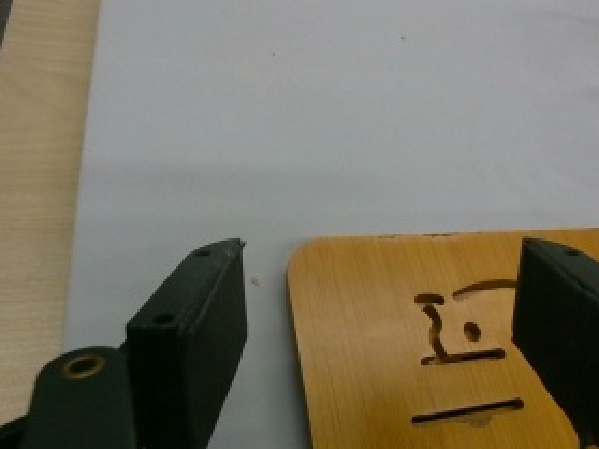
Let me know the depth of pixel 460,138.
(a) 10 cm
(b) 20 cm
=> b
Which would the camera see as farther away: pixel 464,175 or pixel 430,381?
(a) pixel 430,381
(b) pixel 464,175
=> b
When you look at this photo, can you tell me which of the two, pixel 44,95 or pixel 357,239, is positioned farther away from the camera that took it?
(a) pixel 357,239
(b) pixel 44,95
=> b
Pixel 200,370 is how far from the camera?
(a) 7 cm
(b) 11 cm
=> a
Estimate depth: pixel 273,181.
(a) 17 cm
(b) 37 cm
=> a
